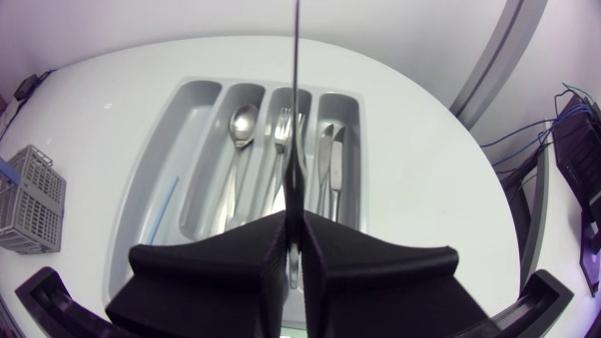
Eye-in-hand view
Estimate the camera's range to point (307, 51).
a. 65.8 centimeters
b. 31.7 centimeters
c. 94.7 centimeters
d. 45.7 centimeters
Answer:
d.
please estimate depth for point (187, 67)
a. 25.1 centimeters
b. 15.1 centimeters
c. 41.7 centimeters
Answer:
c.
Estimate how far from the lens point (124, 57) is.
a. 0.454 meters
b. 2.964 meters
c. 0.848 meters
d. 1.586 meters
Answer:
a.
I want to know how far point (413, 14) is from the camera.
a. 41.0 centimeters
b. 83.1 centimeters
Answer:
a.
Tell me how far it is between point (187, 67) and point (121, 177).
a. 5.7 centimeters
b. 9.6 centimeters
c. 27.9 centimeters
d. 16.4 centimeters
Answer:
c.
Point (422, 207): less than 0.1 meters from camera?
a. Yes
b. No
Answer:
b.
